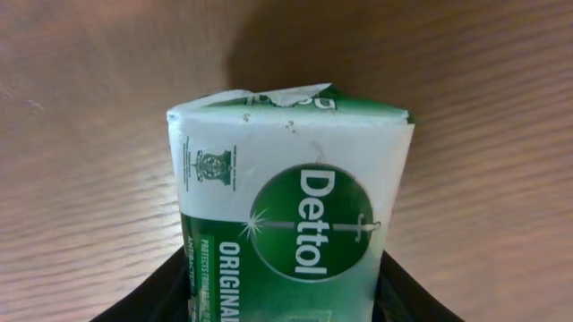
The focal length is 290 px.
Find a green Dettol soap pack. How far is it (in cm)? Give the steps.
Pixel: (289, 155)
Opposite edges: (179, 203), (393, 203)
Size in pixels = 393 − 179 = 214 px
True size ≈ 4.7 cm
Distance from the camera = focal length × true size ÷ size in pixels = 290 × 4.7 ÷ 214 = 6.4 cm
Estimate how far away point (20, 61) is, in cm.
9.8
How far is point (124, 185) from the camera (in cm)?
11.3
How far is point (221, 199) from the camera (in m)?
0.061
